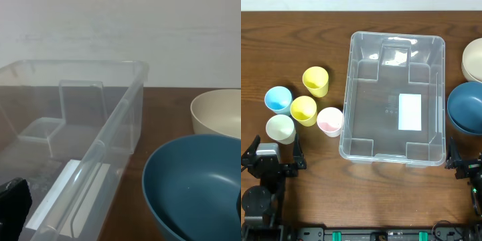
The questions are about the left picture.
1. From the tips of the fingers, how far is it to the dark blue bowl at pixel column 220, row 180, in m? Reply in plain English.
The gap from the gripper tips to the dark blue bowl at pixel column 220, row 180 is around 0.242 m.
